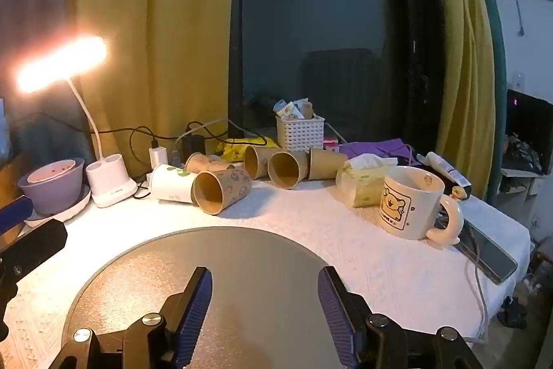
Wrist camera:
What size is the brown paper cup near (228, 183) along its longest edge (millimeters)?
100

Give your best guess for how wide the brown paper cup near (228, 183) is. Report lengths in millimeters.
58

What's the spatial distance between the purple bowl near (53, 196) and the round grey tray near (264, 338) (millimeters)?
437

